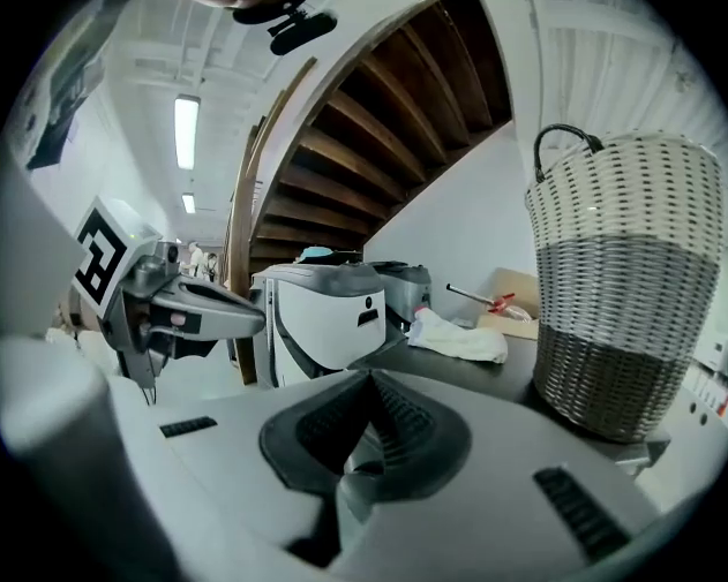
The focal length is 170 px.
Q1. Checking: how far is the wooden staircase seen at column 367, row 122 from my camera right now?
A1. around 81.5cm

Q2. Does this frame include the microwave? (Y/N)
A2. N

